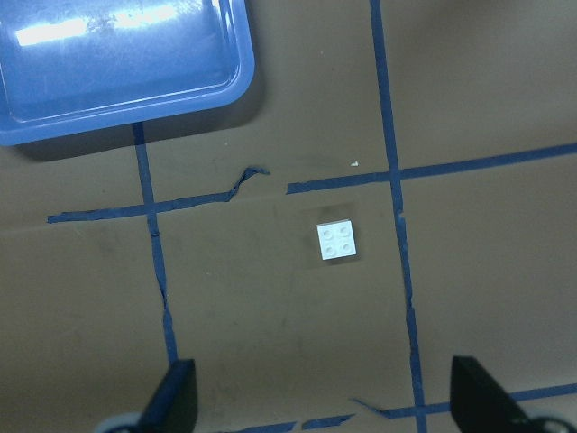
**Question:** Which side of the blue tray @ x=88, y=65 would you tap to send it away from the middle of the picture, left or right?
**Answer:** right

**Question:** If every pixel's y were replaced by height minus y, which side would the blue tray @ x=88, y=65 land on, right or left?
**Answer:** left

